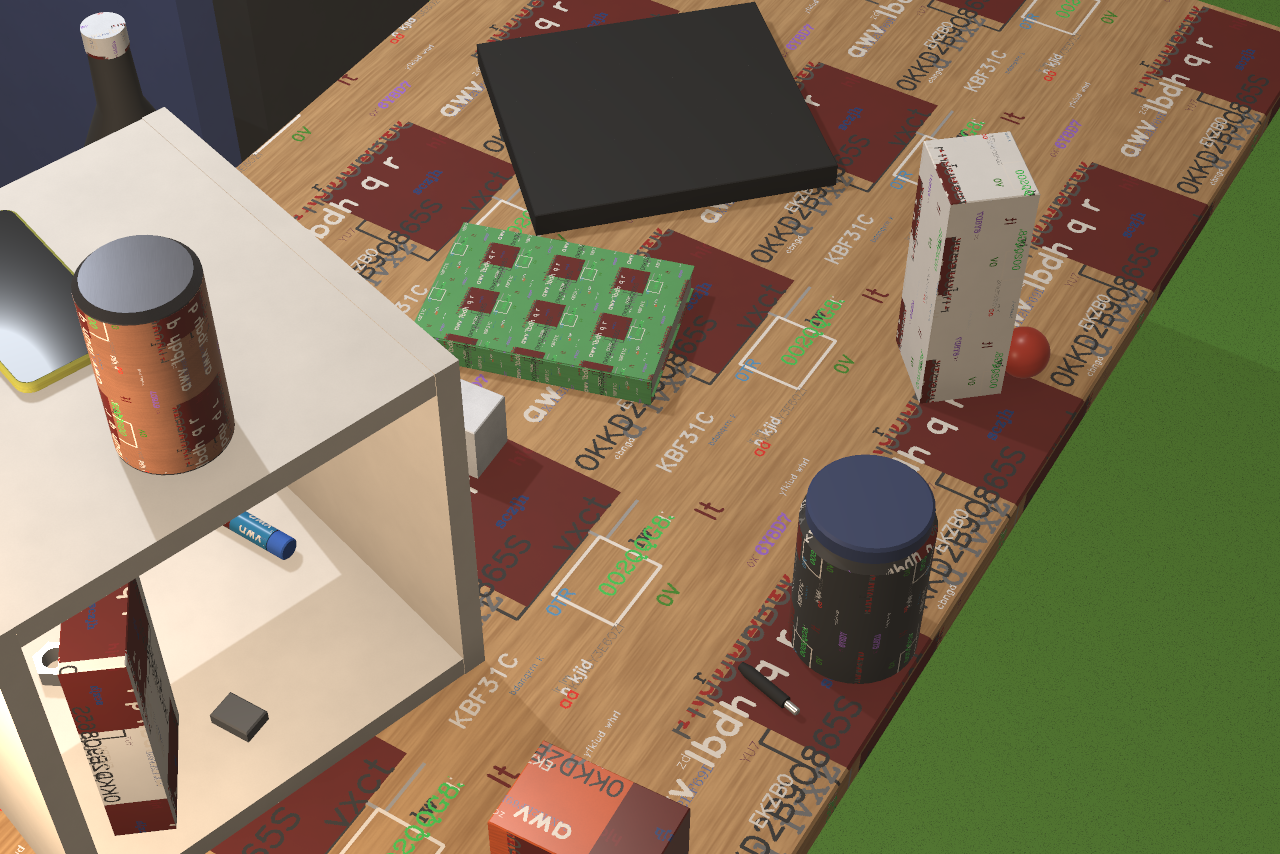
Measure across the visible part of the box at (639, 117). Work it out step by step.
Actual size ~ 26.2 cm
Edges: (504, 140), (799, 90)
Size in pixels = sqrt((799 - 504)**2 + (140 - 90)**2) = 299 px
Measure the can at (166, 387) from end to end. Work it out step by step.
Actual size ~ 13.2 cm
Edges: (124, 237), (190, 470)
Size in pixels = sqrt((190 - 124)**2 + (470 - 237)**2) = 242 px
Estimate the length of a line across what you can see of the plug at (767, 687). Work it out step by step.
Actual size ~ 5.2 cm
Edges: (740, 665), (798, 713)
Size in pixels = sqrt((798 - 740)**2 + (713 - 665)**2) = 75 px
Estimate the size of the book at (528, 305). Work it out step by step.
Actual size ~ 19.7 cm
Edges: (432, 286), (675, 336)
Size in pixels = sqrt((675 - 432)**2 + (336 - 286)**2) = 248 px
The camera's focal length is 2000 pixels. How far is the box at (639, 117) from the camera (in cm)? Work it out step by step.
Depth = focal length * actual size / size in pixels = 2000 * 26.2 / 299 = 175.3 cm
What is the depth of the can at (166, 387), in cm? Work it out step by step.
Depth = focal length * actual size / size in pixels = 2000 * 13.2 / 242 = 109.1 cm
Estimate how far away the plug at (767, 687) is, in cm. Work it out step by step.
Depth = focal length * actual size / size in pixels = 2000 * 5.2 / 75 = 138.7 cm
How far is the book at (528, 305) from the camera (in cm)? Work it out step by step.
Depth = focal length * actual size / size in pixels = 2000 * 19.7 / 248 = 158.9 cm
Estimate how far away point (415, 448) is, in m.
1.217
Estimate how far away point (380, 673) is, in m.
1.331
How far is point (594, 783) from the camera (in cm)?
112.0
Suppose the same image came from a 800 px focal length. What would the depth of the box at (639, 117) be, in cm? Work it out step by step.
Depth = focal length * actual size / size in pixels = 800 * 26.2 / 299 = 70.1 cm
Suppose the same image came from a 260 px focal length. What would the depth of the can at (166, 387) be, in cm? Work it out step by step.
Depth = focal length * actual size / size in pixels = 260 * 13.2 / 242 = 14.2 cm
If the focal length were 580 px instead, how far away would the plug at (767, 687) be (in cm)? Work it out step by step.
Depth = focal length * actual size / size in pixels = 580 * 5.2 / 75 = 40.2 cm
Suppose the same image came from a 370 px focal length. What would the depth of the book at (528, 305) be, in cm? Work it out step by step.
Depth = focal length * actual size / size in pixels = 370 * 19.7 / 248 = 29.4 cm
